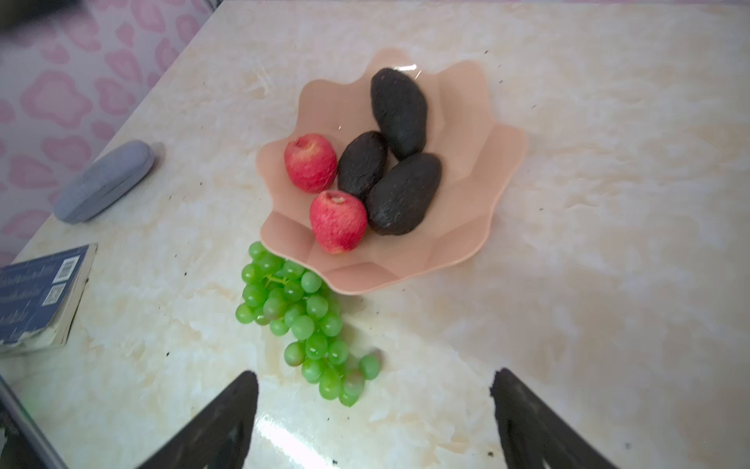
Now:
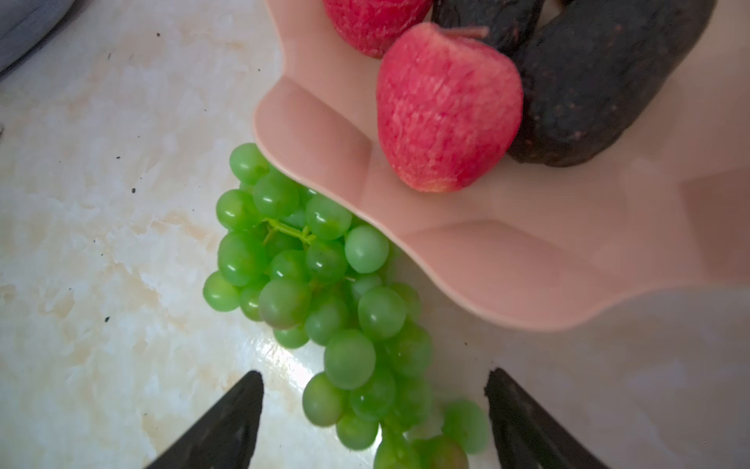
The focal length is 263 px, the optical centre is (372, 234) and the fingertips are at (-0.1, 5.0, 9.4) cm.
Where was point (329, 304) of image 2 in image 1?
[294, 307]
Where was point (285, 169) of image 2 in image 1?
[273, 251]
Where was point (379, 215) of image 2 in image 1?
[314, 265]
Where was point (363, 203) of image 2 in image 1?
[307, 261]
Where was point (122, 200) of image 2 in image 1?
[178, 280]
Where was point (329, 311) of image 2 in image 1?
[295, 310]
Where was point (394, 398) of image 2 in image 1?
[326, 348]
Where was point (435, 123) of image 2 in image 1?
[326, 228]
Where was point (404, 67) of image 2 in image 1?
[314, 210]
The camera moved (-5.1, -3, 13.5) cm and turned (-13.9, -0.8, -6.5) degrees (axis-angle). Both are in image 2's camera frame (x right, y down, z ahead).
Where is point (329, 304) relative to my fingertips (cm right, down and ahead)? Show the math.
Match in image 1: (294, 307)
Lens distortion: small, but non-square pixels can throw off triangulation
Depth ~ 10.0 cm
Right of the camera ~ -1.7 cm
Down from the camera ~ 2.5 cm
Offset = (right, down, depth) - fingertips = (-1.7, 2.5, 10.0) - (-0.1, 5.0, 9.4) = (-1.6, -2.5, 0.6) cm
Between the fingers? no
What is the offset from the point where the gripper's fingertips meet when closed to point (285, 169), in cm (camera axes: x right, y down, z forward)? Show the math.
Match in image 1: (273, 251)
Lens distortion: small
With the camera's turn undone = (273, 251) rotated by (13.9, 0.8, 6.5) degrees = (278, 175)
Parallax in x = 278 - 285 = -7 px, too small to triangulate
Depth ~ 9.3 cm
Right of the camera = (x - centre x) * depth / focal length = (285 - 372) * 9.3 / 263 = -3.1 cm
Down from the camera = (y - centre y) * depth / focal length = (169 - 234) * 9.3 / 263 = -2.3 cm
Offset = (right, down, depth) - fingertips = (-3.1, -2.3, 9.3) - (-0.1, 5.0, 9.4) = (-3.0, -7.3, -0.1) cm
Between the fingers? no
